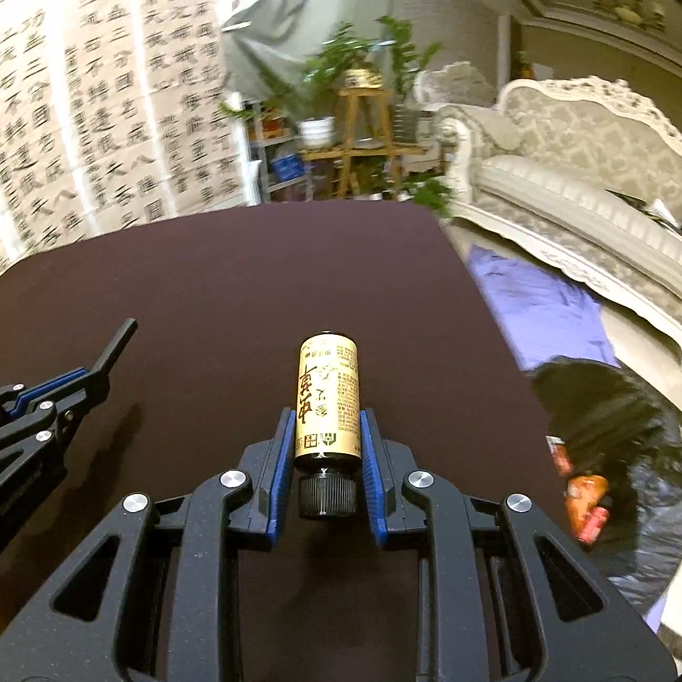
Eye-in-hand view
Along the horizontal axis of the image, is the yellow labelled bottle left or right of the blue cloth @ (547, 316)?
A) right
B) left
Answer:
B) left
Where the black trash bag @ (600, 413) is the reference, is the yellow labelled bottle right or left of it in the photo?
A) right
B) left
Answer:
B) left
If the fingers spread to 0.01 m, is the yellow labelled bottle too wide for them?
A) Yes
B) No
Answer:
A) Yes
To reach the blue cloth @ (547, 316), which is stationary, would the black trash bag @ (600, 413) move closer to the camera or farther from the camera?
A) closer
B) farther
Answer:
B) farther
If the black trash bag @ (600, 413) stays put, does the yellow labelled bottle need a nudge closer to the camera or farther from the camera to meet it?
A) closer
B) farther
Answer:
B) farther
